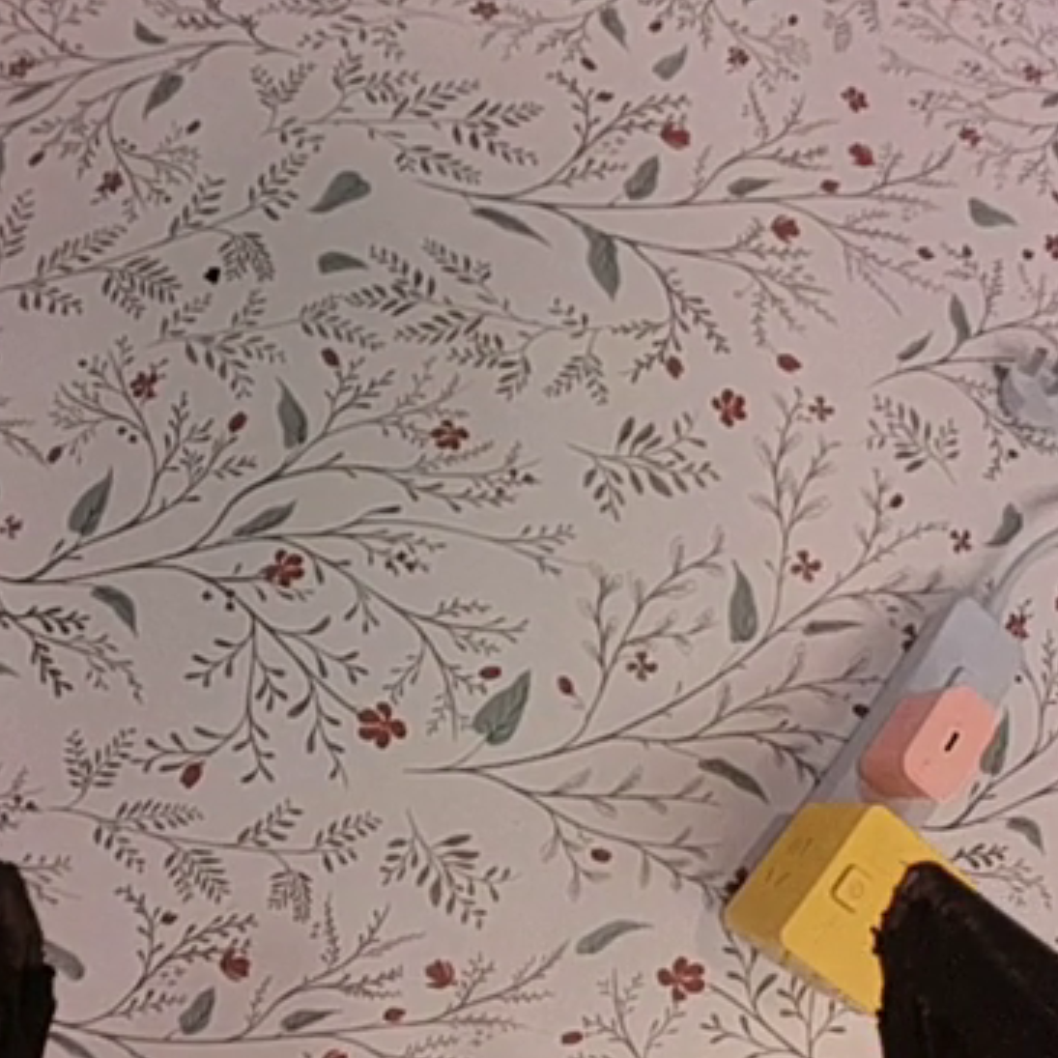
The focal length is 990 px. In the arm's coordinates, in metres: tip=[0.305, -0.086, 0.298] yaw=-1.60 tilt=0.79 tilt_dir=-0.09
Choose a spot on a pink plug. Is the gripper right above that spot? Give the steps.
Pink plug: at (926, 749)
Spot straight below the gripper: (417, 819)
Error right in the image ≈ 0.183 m
Error up in the image ≈ 0.018 m
Image right, in the arm's axes = (cos(yaw), sin(yaw)) = (cos(-1.60), sin(-1.60)) = (-0.029, -1.000)
Image up, in the arm's axes = (-sin(yaw), cos(yaw)) = (1.000, -0.029)
Move = error right × image right + error up × image up = 0.183 × (-0.029, -1.000) + 0.018 × (1.000, -0.029) = (0.013, -0.184) m
Goal = tip + move = (0.305, -0.086) + (0.013, -0.184) = (0.318, -0.270) m
Distance to move = √(0.013² + (-0.184)²) = 0.184 m
Lined up (within 0.02 m)? 0.184 ≥ 0.02, so no
